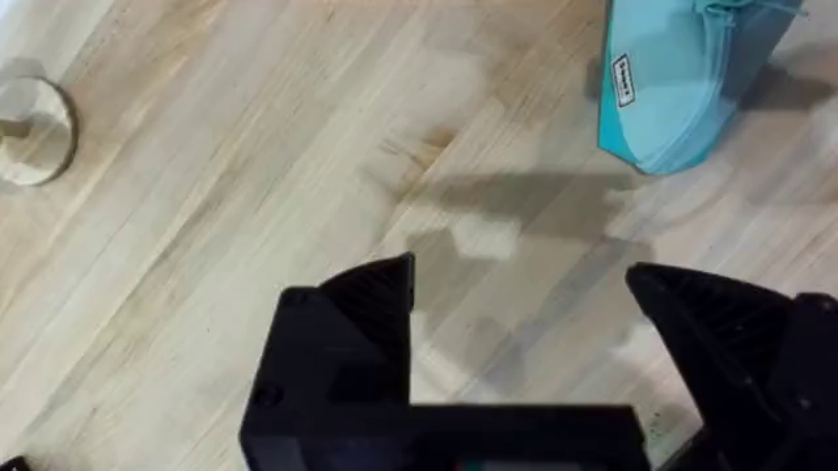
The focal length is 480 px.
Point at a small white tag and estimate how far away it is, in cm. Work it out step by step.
Pixel: (621, 67)
Edges: (619, 57), (627, 103)
Apparent size = √((627 − 619)² + (103 − 57)²) = 47 px
Real size ≈ 3.2 cm
Distance = focal length × real size / apparent size = 480 × 3.2 / 47 = 32.7 cm
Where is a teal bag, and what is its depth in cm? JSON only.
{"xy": [688, 50], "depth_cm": 28.0}
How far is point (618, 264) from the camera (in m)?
0.367
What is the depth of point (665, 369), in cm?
36.3
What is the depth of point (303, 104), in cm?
40.8
